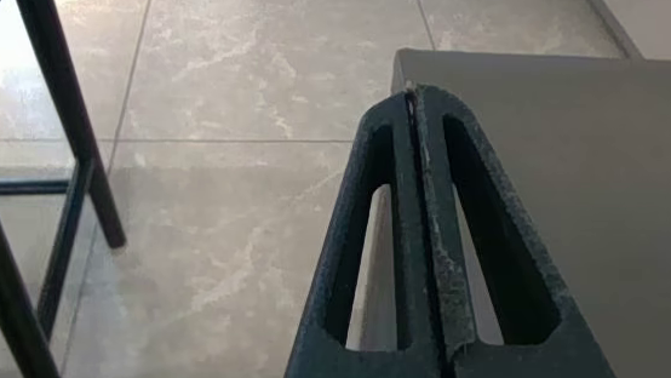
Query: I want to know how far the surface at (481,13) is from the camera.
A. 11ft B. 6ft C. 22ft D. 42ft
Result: B
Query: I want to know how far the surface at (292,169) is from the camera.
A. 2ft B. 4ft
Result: B
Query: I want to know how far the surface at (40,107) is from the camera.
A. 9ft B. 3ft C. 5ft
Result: C
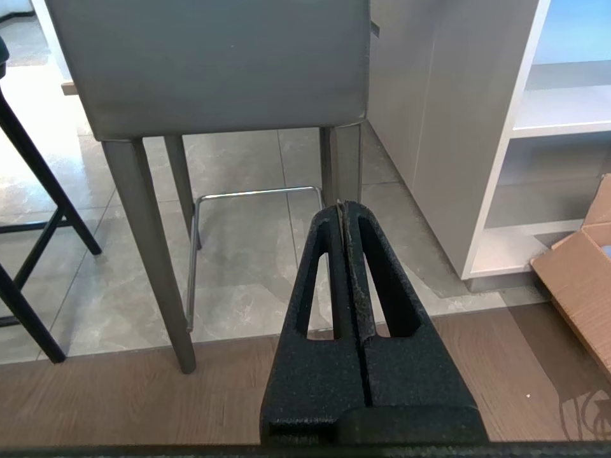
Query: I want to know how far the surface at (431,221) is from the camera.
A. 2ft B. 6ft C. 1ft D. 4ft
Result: D
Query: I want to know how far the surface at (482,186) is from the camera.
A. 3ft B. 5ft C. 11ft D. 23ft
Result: A
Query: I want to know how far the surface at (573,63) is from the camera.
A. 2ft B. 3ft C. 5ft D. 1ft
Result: B
